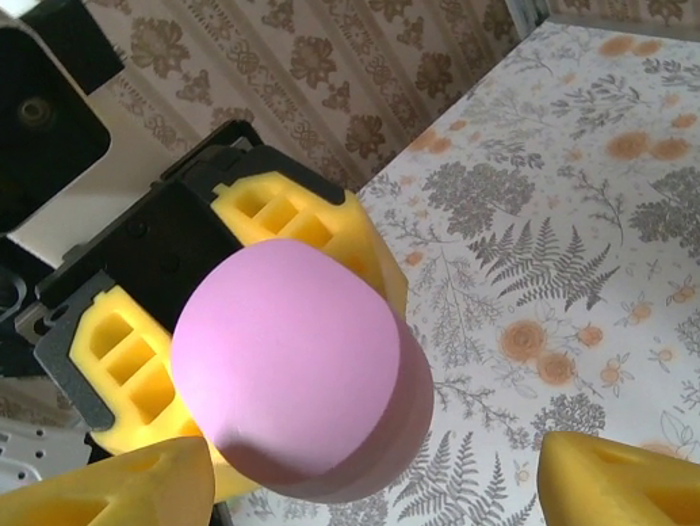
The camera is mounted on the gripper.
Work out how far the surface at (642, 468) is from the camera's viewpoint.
It's roughly 0.073 m from the lens.
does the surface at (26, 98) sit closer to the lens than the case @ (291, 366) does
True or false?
False
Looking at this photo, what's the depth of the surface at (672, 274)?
About 0.422 m from the camera.
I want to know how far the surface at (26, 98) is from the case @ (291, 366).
Just about 0.098 m.
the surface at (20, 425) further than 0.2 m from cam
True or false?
True
